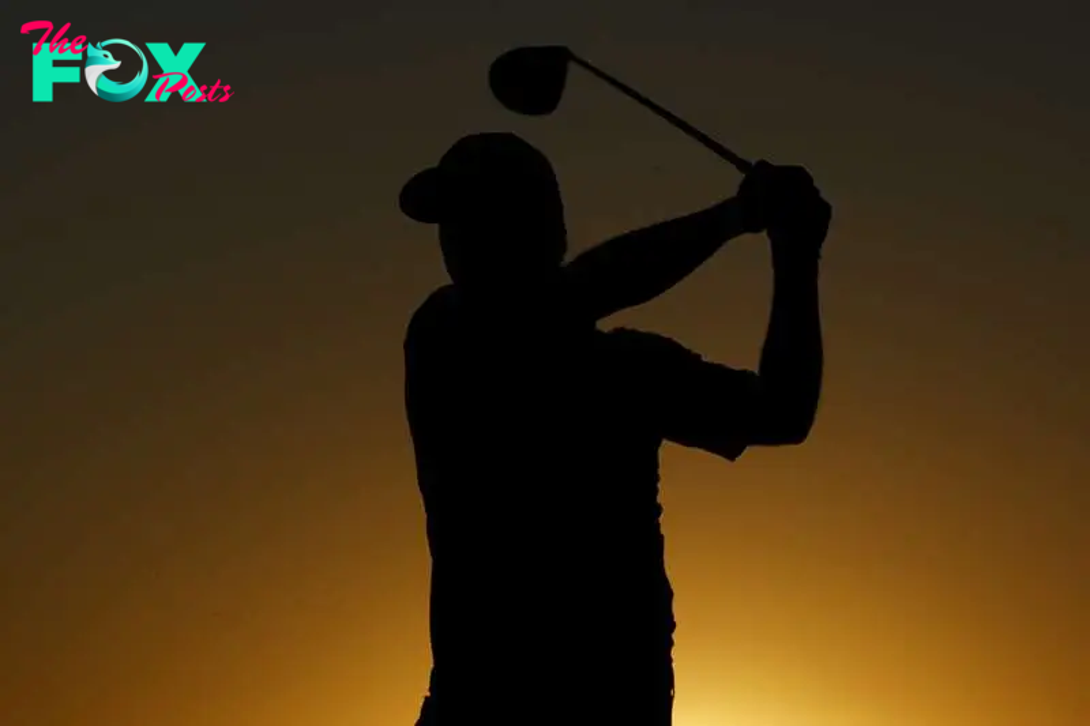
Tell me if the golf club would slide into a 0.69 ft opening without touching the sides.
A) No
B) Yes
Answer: B)
